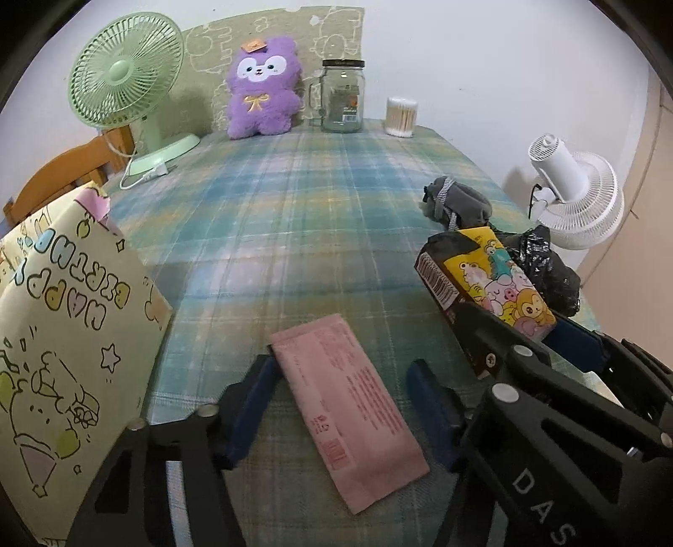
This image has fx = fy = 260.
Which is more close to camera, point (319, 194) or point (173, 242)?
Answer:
point (173, 242)
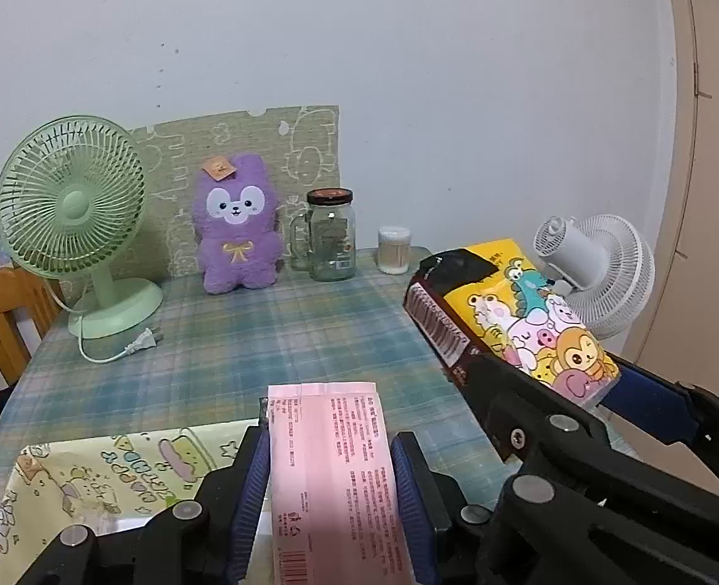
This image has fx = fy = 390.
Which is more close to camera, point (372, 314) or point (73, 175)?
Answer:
point (73, 175)
